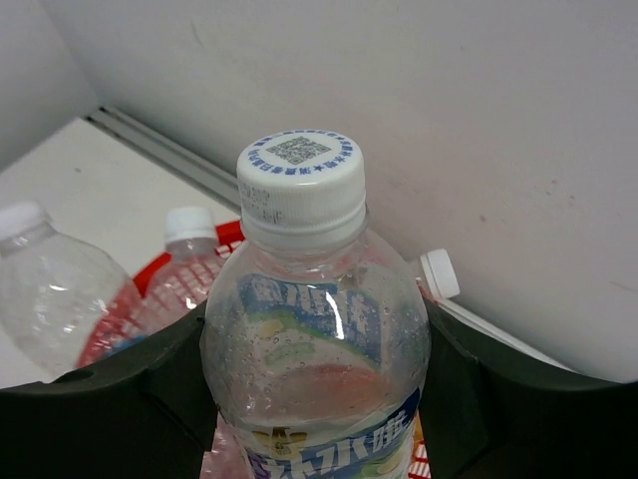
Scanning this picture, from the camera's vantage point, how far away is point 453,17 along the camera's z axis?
0.281 metres

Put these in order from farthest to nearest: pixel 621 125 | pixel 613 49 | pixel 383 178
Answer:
pixel 383 178 > pixel 621 125 > pixel 613 49

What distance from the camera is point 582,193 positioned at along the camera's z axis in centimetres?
31.9

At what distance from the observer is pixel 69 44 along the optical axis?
2.268 feet

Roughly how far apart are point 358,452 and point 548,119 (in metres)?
0.291

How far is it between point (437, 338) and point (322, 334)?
0.112 ft

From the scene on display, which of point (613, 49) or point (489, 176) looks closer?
point (613, 49)

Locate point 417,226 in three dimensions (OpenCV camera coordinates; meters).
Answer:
(0.111, -0.022, 0.478)

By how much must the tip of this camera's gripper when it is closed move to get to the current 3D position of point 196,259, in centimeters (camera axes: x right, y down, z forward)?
(-7.3, -1.2, 8.1)

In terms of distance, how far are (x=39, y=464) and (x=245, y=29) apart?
445 millimetres

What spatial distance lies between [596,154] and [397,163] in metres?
0.184

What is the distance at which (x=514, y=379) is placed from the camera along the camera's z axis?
0.068 metres

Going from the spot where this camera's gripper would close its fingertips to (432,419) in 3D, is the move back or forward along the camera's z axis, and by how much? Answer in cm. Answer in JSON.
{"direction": "back", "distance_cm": 3.8}

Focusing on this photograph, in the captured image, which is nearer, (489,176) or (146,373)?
(146,373)

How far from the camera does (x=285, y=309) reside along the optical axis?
0.302 ft

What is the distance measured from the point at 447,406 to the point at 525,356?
0.024m

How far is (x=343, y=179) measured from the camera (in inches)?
3.22

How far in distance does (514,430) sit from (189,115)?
2.103 feet

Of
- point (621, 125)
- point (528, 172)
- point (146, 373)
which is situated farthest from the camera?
point (528, 172)

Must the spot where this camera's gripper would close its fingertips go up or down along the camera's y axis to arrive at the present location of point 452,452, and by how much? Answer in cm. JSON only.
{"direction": "down", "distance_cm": 2.9}

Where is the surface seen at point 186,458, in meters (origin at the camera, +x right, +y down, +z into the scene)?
(-0.034, 0.052, 0.094)

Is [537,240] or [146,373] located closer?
[146,373]

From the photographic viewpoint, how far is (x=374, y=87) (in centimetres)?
36.8

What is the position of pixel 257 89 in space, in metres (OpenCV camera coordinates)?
(-0.082, -0.186, 0.470)

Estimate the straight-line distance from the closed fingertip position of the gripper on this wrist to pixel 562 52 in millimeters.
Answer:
243

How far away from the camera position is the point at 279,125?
49.5 centimetres

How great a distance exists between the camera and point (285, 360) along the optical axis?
0.092m
